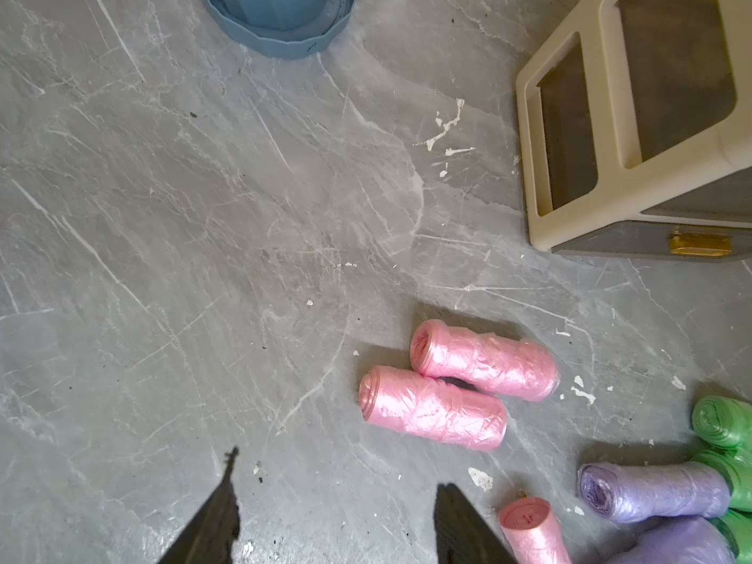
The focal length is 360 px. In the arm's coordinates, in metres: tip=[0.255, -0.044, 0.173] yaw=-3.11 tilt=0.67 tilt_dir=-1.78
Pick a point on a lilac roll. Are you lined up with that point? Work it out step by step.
Lilac roll: pixel (629, 494)
Spot straight below the gripper: (288, 422)
Error right in the picture ~ 0.240 m
Error up in the picture ~ -0.050 m
Picture right, in the arm's axes = (cos(yaw), sin(yaw)) = (cos(-3.11), sin(-3.11)) = (-1.000, -0.032)
Picture up, in the arm's axes = (-sin(yaw), cos(yaw)) = (0.032, -1.000)
Move = error right * picture right + error up * picture up = 0.240 * (-1.000, -0.032) + (-0.050) * (0.032, -1.000) = (-0.242, 0.042) m
Target = tip + move = (0.255, -0.044) + (-0.242, 0.042) = (0.013, -0.002) m
Length of the move = sqrt((-0.242)**2 + 0.042**2) = 0.246 m
Lined up (within 0.02 m)? 0.246 >= 0.02, so no
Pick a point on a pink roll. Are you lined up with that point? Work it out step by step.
Pink roll: pixel (508, 367)
Spot straight below the gripper: (288, 422)
Error right in the picture ~ 0.152 m
Error up in the picture ~ 0.034 m
Picture right, in the arm's axes = (cos(yaw), sin(yaw)) = (cos(-3.11), sin(-3.11)) = (-1.000, -0.032)
Picture up, in the arm's axes = (-sin(yaw), cos(yaw)) = (0.032, -1.000)
Move = error right * picture right + error up * picture up = 0.152 * (-1.000, -0.032) + 0.034 * (0.032, -1.000) = (-0.151, -0.039) m
Target = tip + move = (0.255, -0.044) + (-0.151, -0.039) = (0.104, -0.083) m
Length of the move = sqrt((-0.151)**2 + (-0.039)**2) = 0.156 m
Lined up (within 0.02 m)? 0.156 >= 0.02, so no
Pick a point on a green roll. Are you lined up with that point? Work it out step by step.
Green roll: pixel (729, 423)
Spot straight below the gripper: (288, 422)
Error right in the picture ~ 0.349 m
Error up in the picture ~ -0.008 m
Picture right, in the arm's axes = (cos(yaw), sin(yaw)) = (cos(-3.11), sin(-3.11)) = (-1.000, -0.032)
Picture up, in the arm's axes = (-sin(yaw), cos(yaw)) = (0.032, -1.000)
Move = error right * picture right + error up * picture up = 0.349 * (-1.000, -0.032) + (-0.008) * (0.032, -1.000) = (-0.349, -0.003) m
Target = tip + move = (0.255, -0.044) + (-0.349, -0.003) = (-0.094, -0.047) m
Length of the move = sqrt((-0.349)**2 + (-0.003)**2) = 0.349 m
Lined up (within 0.02 m)? 0.349 >= 0.02, so no
